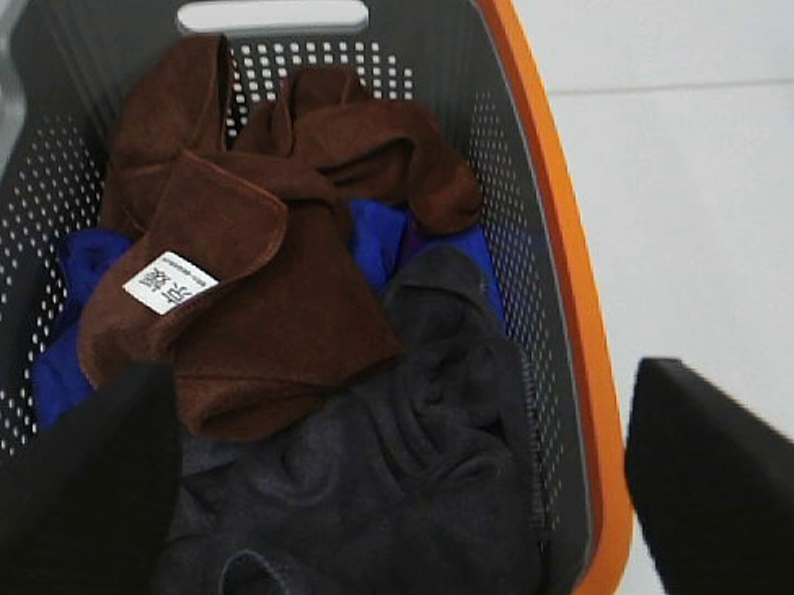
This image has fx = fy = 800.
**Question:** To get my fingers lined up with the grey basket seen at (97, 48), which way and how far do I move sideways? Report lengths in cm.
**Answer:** left: 17.4 cm

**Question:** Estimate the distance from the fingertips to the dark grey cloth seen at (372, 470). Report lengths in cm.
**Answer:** approx. 26.5 cm

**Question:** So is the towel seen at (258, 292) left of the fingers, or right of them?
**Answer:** left

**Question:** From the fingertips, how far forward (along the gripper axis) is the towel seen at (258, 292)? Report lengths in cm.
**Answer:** approx. 23.5 cm

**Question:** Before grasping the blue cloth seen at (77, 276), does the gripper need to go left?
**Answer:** yes

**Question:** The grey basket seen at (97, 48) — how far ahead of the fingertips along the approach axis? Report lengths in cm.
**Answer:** approx. 38.0 cm

